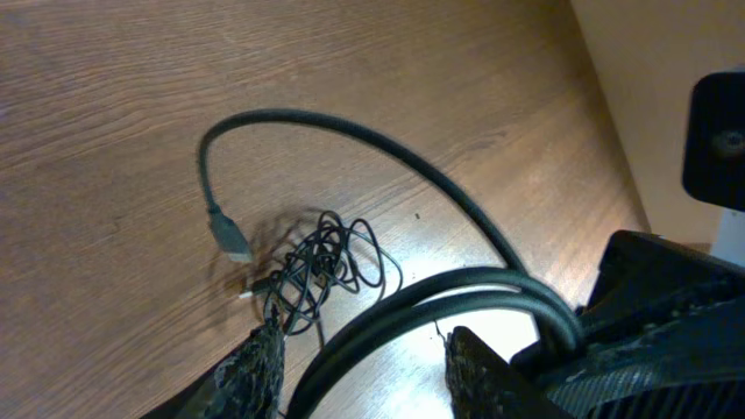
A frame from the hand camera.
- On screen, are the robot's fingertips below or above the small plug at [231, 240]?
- below
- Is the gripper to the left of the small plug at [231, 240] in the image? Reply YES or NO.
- NO
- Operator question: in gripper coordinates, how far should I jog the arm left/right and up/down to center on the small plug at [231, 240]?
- 0.12 metres to the left, 0.09 metres down
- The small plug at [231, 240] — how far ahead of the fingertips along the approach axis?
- 0.20 metres
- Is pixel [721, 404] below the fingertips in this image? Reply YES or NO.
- YES
